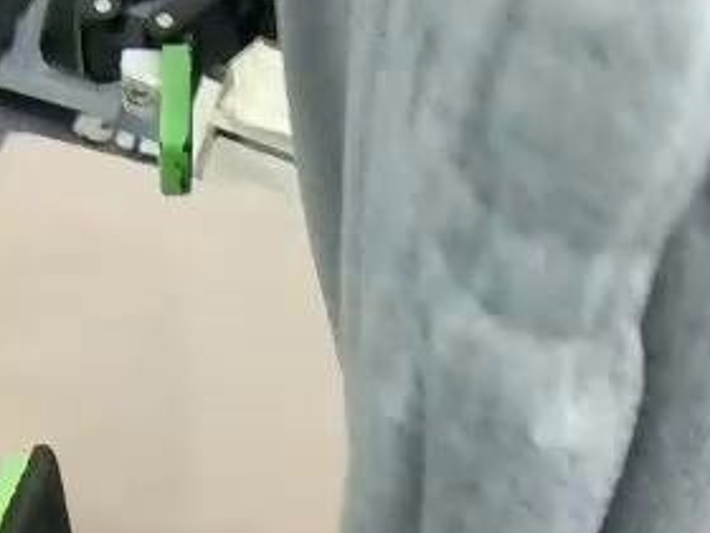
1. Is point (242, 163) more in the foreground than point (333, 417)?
no
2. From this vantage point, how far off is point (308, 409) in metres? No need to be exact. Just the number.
0.71
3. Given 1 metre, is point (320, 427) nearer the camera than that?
yes
